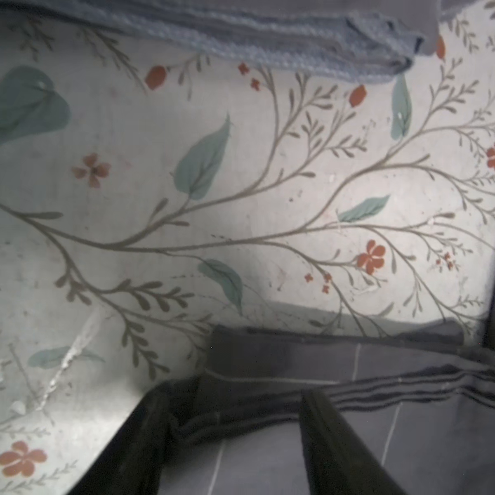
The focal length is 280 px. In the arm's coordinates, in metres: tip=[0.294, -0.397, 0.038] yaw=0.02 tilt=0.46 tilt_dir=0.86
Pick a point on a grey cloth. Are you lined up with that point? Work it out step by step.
Grey cloth: at (353, 40)
Going straight down, the gripper lands at: (215, 372)
Error right in the picture ≈ 0.045 m
Error up in the picture ≈ 0.115 m
Picture right, in the arm's axes = (cos(yaw), sin(yaw)) = (cos(0.02), sin(0.02)) = (1.000, 0.020)
Picture up, in the arm's axes = (-sin(yaw), cos(yaw)) = (-0.020, 1.000)
Move = error right × picture right + error up × picture up = 0.045 × (1.000, 0.020) + 0.115 × (-0.020, 1.000) = (0.043, 0.116) m
Target = tip + move = (0.294, -0.397) + (0.043, 0.116) = (0.337, -0.281) m
Length of the move = √(0.043² + 0.116²) = 0.124 m
Lined up (within 0.02 m)? 0.124 ≥ 0.02, so no
